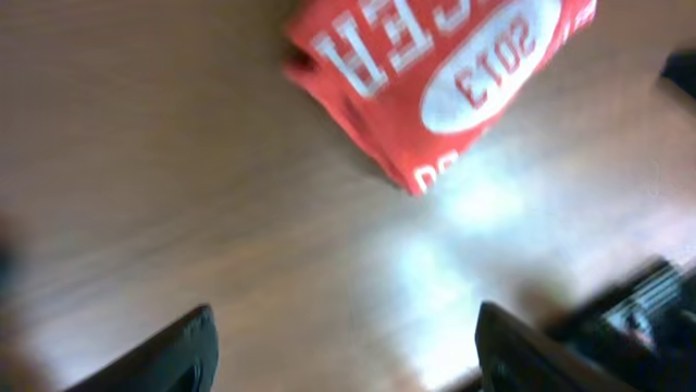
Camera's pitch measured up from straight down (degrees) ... 28°
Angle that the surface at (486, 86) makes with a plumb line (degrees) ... 79°
